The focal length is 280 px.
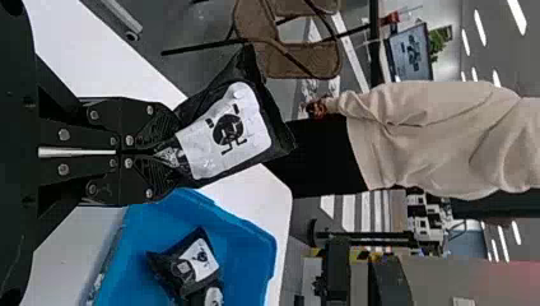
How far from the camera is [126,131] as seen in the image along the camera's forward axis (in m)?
0.14

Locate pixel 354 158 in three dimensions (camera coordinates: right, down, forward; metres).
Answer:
(0.329, 0.027, 1.076)

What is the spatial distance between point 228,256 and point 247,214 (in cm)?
10.2

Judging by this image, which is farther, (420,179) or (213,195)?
(420,179)

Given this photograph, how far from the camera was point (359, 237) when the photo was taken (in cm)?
253.7

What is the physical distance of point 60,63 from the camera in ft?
1.11

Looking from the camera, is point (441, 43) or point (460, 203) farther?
point (441, 43)

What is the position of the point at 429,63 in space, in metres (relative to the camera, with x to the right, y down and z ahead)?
(0.913, -0.509, 1.566)

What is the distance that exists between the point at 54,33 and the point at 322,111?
0.94 m

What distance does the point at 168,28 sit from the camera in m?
1.49

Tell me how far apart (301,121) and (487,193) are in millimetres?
736

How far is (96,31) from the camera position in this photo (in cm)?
38.1

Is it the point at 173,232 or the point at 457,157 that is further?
the point at 457,157

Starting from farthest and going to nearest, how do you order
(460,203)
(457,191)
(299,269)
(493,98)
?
1. (299,269)
2. (460,203)
3. (457,191)
4. (493,98)

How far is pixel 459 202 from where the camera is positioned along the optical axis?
1563 millimetres

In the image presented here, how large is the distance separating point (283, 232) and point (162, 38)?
123.6 cm

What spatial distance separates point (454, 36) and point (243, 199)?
32.246 ft

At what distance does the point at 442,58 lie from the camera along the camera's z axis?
828.8 cm

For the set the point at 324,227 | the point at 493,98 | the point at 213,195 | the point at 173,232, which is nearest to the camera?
the point at 173,232

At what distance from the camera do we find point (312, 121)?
1.16 m

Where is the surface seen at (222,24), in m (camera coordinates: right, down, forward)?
(-0.333, -0.879, 1.898)

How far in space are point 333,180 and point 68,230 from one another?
0.98 m

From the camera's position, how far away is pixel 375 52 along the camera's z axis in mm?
1475
